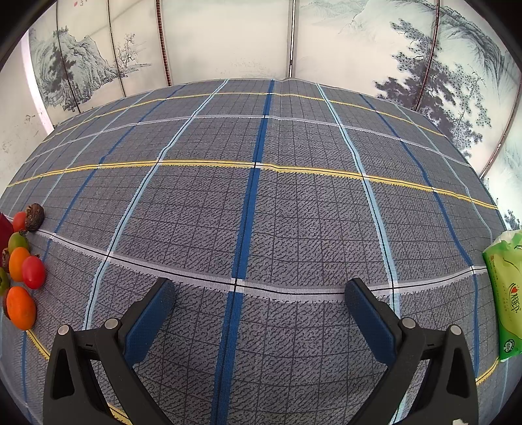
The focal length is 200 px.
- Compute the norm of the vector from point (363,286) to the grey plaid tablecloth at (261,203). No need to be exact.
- 93 mm
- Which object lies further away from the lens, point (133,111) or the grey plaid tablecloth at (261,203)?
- point (133,111)
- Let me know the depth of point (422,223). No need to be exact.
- 140 mm
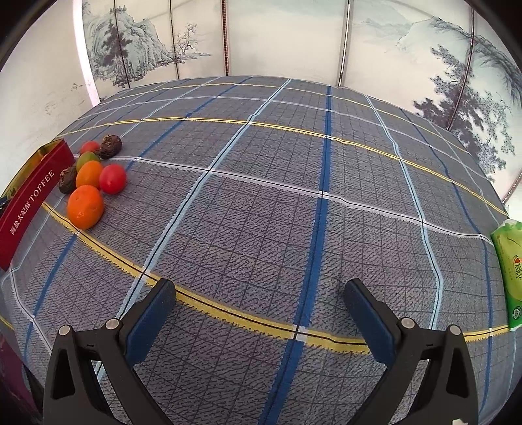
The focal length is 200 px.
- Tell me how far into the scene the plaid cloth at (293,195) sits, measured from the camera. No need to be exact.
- 159 mm
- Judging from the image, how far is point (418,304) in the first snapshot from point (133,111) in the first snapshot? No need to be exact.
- 502 mm
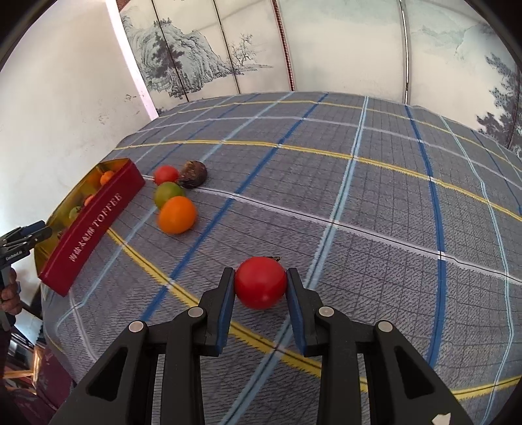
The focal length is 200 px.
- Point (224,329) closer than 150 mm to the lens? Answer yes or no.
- yes
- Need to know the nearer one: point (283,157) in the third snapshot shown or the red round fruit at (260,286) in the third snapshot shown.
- the red round fruit at (260,286) in the third snapshot shown
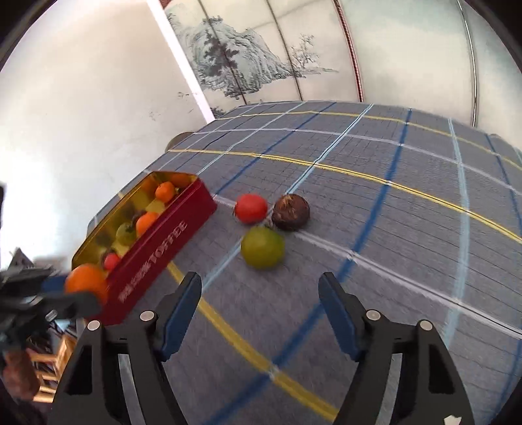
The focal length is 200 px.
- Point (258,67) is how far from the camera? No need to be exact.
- 1017 mm
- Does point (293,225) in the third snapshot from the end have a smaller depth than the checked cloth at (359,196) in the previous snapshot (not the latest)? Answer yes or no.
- yes
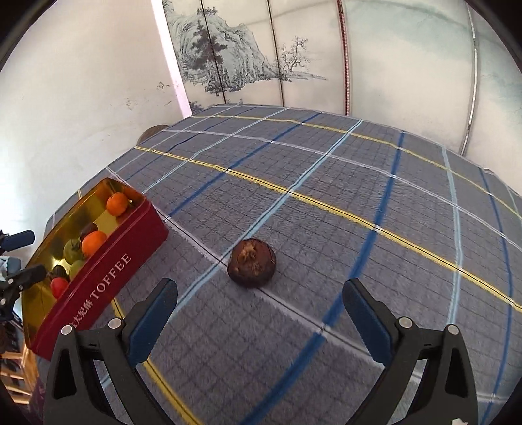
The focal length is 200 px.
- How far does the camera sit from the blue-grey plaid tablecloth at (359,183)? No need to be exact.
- 220 mm
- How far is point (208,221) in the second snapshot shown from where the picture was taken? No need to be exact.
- 144 mm
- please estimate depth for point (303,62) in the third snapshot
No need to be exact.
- 627 mm
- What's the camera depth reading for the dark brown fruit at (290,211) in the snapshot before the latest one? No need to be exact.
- 184 mm
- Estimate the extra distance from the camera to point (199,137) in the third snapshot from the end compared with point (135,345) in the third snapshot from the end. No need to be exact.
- 308 mm
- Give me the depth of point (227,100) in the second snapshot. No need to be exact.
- 308 mm
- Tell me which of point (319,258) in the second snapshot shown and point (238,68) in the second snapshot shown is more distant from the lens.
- point (238,68) in the second snapshot shown
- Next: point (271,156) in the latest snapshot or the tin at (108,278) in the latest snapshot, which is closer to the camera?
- the tin at (108,278) in the latest snapshot
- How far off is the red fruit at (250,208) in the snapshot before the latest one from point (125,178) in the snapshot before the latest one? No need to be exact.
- 1706 mm
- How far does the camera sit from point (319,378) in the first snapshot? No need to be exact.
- 79 mm
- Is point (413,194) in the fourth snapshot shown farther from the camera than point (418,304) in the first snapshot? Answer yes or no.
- yes
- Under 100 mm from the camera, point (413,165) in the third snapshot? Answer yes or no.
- no
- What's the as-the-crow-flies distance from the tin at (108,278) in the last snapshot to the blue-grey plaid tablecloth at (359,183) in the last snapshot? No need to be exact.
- 295 mm
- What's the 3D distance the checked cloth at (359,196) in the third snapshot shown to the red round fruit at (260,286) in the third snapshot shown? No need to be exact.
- 137 mm
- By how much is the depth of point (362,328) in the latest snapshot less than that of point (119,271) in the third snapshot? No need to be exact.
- 97 mm
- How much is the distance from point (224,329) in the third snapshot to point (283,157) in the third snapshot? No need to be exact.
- 217 mm
